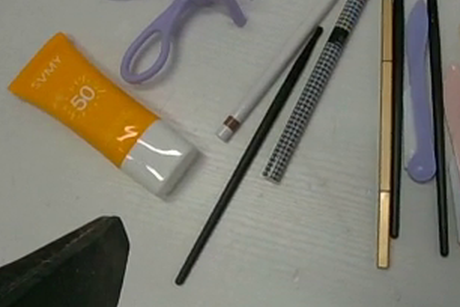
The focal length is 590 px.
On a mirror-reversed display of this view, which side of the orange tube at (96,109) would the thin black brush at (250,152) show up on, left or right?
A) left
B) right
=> A) left
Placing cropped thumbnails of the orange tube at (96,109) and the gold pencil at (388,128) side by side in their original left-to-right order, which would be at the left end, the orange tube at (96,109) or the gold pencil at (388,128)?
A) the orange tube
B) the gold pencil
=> A) the orange tube
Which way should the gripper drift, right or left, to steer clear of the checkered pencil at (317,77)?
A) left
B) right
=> A) left
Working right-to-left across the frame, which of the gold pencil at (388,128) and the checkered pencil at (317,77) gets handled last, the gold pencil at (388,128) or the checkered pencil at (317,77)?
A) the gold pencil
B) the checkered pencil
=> B) the checkered pencil
